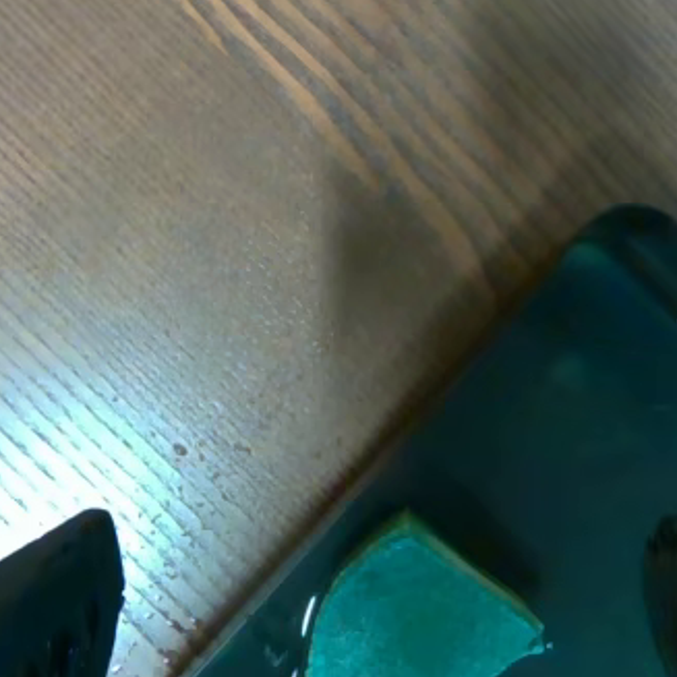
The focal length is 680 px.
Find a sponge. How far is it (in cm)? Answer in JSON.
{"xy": [423, 622], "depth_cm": 22.6}
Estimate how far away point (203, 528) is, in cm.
24.3
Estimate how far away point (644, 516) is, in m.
0.27
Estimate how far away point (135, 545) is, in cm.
23.9
